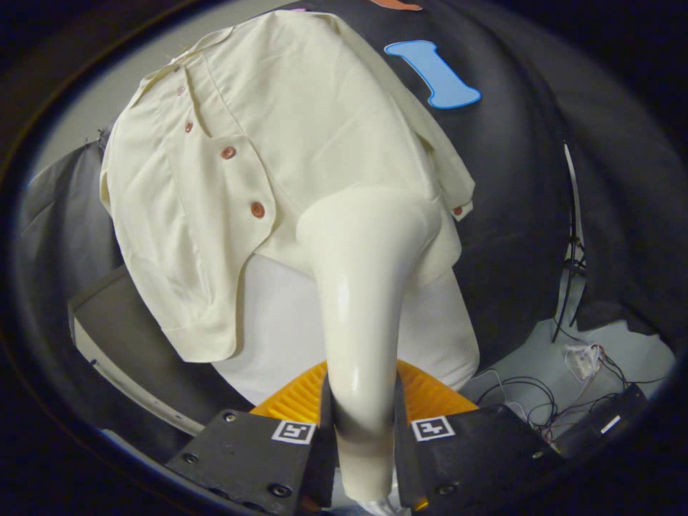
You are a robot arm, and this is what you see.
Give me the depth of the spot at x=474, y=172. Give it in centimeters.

approx. 44.6cm

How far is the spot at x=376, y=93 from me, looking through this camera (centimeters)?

approx. 13.5cm

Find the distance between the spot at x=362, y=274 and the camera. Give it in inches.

approx. 4.6in

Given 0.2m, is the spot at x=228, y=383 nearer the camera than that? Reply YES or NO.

NO

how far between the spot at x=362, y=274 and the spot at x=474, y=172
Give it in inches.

approx. 19.5in

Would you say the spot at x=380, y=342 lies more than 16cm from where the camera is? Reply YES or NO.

NO

